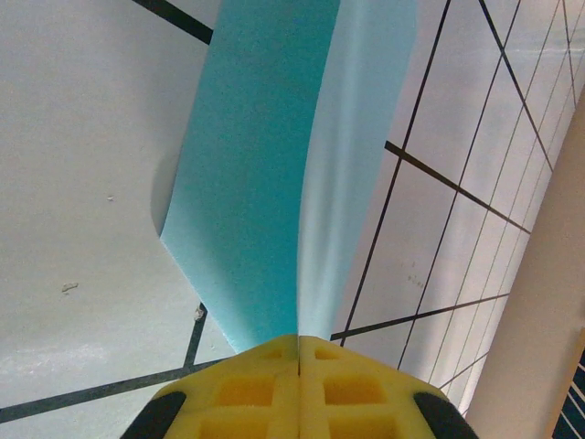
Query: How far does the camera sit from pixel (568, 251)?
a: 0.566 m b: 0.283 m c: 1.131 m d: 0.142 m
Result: a: 0.566 m
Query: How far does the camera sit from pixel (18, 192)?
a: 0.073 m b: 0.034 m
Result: a: 0.073 m
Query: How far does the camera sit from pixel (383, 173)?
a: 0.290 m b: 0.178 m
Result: b: 0.178 m
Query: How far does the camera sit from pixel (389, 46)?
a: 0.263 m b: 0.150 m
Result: b: 0.150 m
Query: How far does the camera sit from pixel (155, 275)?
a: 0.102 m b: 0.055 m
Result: a: 0.102 m
